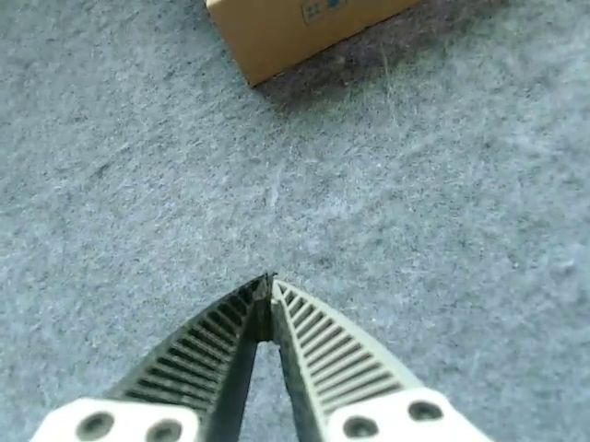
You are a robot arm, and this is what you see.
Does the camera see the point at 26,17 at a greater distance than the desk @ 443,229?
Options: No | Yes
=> Yes
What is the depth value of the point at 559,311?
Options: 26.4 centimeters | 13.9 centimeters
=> 13.9 centimeters
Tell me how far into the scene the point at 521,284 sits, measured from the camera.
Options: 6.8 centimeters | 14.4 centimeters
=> 14.4 centimeters
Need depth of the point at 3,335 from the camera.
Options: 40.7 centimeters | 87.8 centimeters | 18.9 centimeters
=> 18.9 centimeters
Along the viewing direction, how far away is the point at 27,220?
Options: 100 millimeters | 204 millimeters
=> 204 millimeters
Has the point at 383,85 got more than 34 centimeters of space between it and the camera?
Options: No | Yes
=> No
